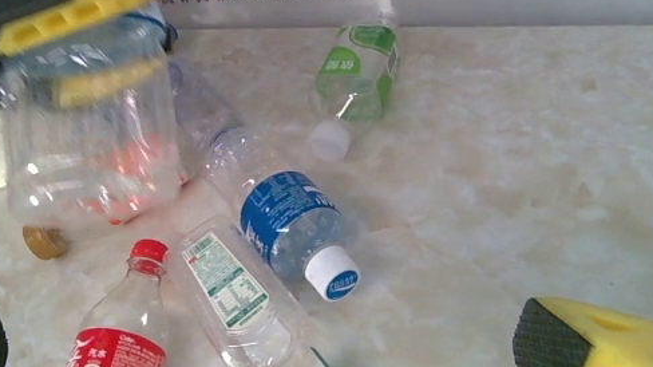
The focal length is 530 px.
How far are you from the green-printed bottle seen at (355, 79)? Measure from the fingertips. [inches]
14.7 in
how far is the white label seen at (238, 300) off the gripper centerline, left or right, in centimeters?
left by 1.2 cm
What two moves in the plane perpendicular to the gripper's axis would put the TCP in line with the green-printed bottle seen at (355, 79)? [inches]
right by 3.3 in, down by 3.4 in
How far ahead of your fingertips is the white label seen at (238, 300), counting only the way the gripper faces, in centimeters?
17.5 cm
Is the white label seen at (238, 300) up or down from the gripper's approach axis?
down
